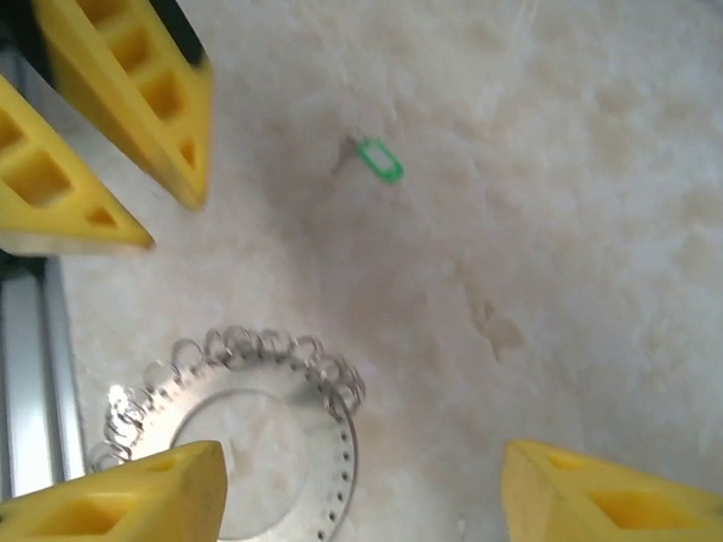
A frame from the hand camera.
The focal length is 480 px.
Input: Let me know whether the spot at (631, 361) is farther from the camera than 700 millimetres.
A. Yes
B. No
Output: B. No
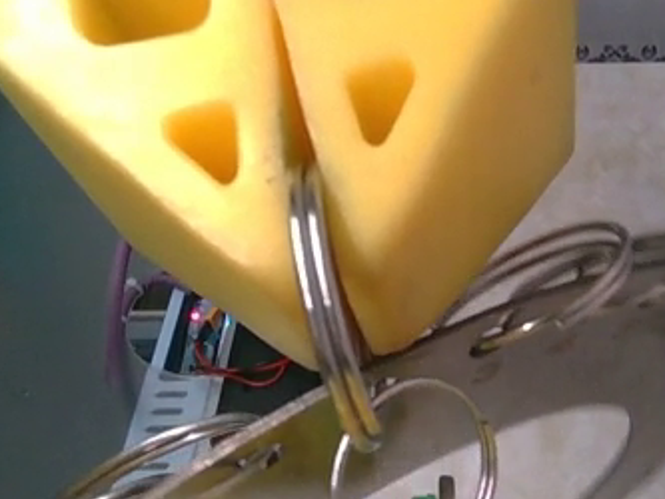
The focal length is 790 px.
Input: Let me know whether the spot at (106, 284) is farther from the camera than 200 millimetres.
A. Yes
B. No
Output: A. Yes
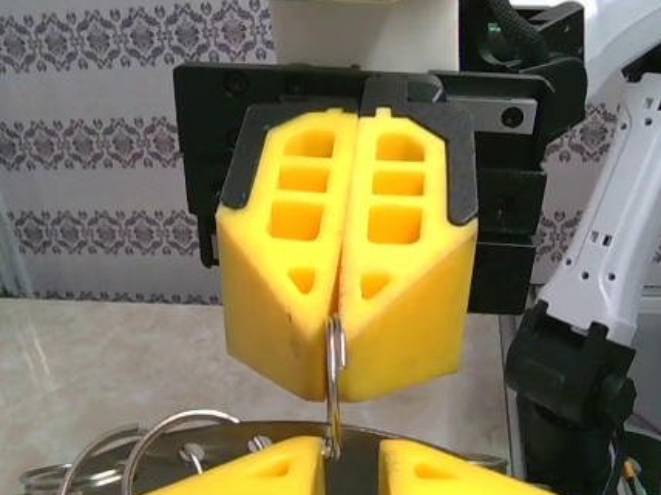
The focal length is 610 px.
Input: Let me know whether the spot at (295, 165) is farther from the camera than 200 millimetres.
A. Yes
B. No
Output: B. No
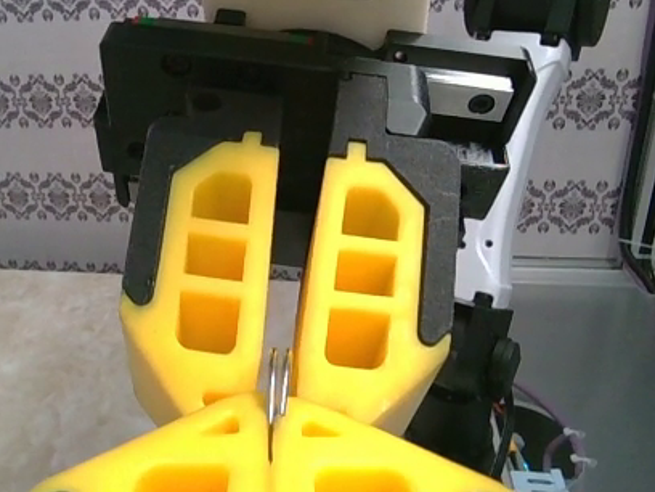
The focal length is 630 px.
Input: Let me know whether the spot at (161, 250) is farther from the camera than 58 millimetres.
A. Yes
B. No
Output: A. Yes
